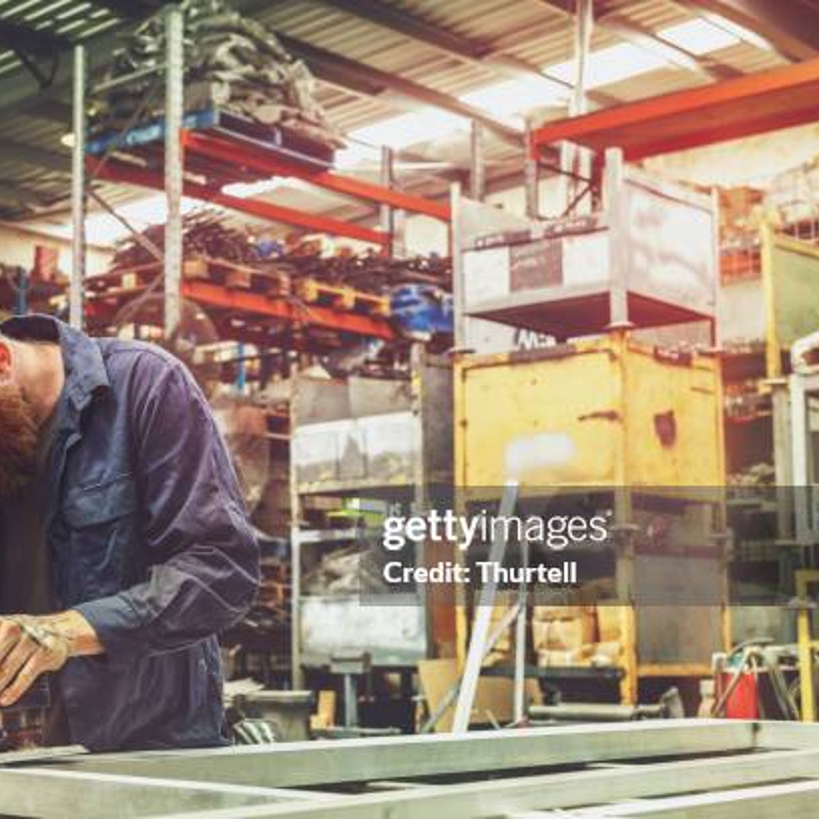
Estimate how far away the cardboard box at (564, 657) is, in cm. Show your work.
Edge pixels: (536, 657), (592, 655)
Physical size ≈ 30.3 cm
Apparent size = sqrt((592 - 536)^2 + (657 - 655)^2) = 56 px
Focal length ≈ 1450 px
Depth = focal length * physical size / apparent size = 1450 * 30.3 / 56 = 784.6 cm
